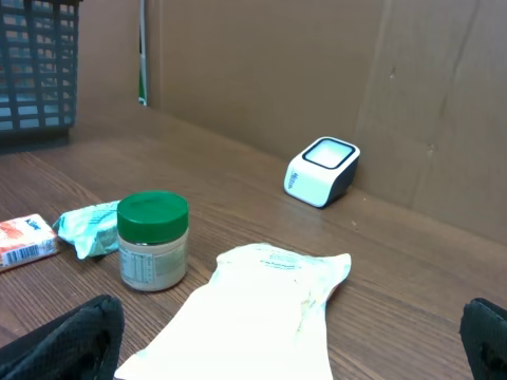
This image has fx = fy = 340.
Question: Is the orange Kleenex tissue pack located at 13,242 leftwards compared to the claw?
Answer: yes

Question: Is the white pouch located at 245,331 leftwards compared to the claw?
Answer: yes

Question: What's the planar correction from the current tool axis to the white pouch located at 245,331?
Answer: Go 4.7 centimetres left and 16.0 centimetres down.

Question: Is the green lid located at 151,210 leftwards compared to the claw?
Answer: yes

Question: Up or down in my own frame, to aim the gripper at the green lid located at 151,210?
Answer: You'd move down.

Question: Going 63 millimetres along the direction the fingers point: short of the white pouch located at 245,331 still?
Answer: yes

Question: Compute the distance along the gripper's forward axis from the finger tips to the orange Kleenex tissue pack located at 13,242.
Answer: Around 21.3 centimetres forward.

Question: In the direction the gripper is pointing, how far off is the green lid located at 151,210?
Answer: 21.7 centimetres more.

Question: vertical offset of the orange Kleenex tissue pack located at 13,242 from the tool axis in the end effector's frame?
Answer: The gripper should go 11.9 centimetres down.

